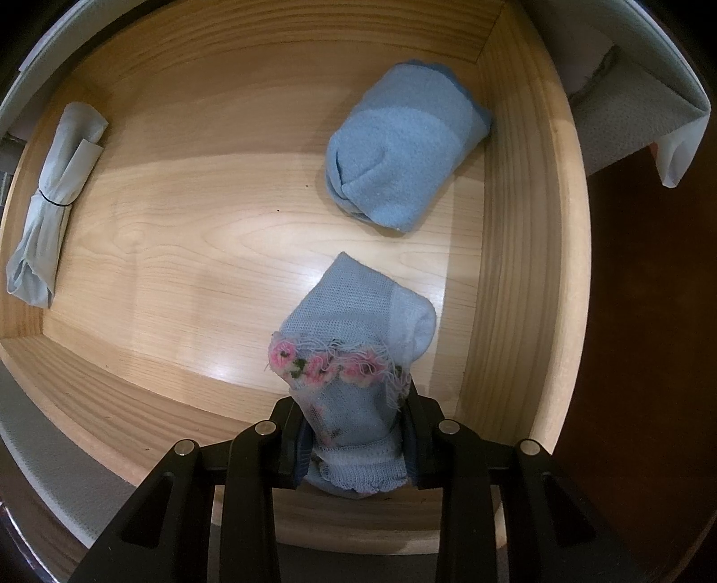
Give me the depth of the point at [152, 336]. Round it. roughly 0.15m
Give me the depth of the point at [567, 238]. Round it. roughly 0.07m
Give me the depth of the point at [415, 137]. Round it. roughly 0.10m
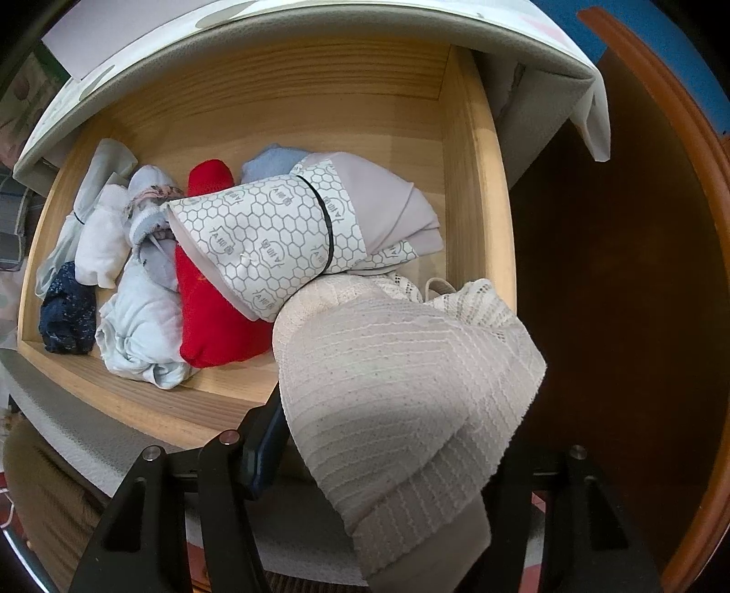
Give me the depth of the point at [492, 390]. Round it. roughly 0.06m
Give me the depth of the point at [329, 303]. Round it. roughly 0.08m
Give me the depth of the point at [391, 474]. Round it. roughly 0.05m
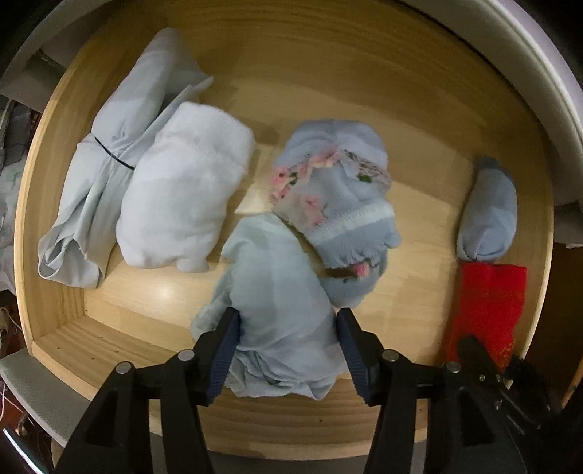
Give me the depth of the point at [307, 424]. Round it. roughly 0.14m
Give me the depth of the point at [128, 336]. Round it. roughly 0.13m
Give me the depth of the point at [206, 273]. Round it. roughly 0.13m
